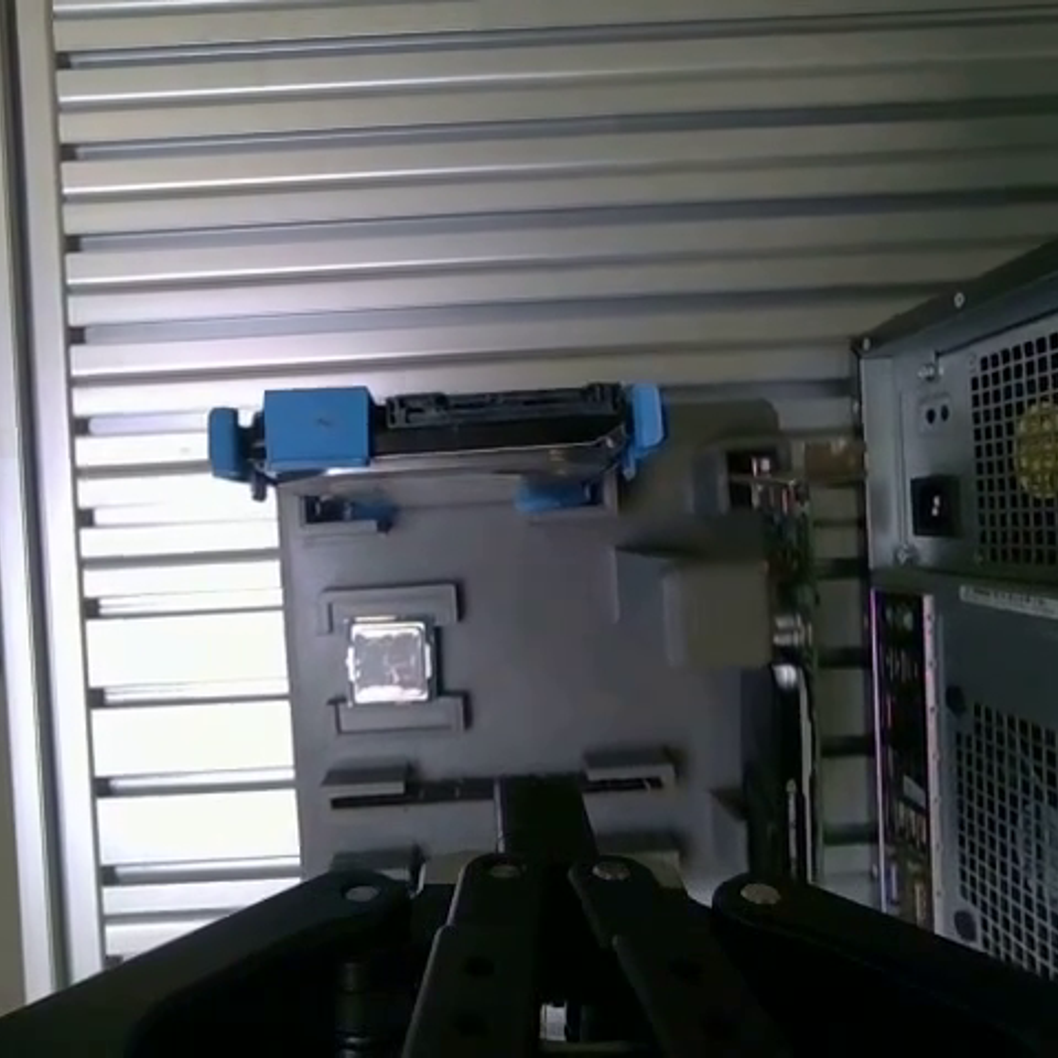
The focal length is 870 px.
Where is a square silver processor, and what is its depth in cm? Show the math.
Pixel: (391, 651)
Edges: (347, 662), (433, 662)
Apparent size = 433 − 347 = 86 px
Actual size ≈ 3.5 cm
Depth = focal length × actual size ÷ apparent size = 870 × 3.5 ÷ 86 = 35.4 cm
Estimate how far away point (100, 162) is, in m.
0.376
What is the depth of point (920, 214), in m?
0.376
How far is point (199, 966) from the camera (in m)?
0.091
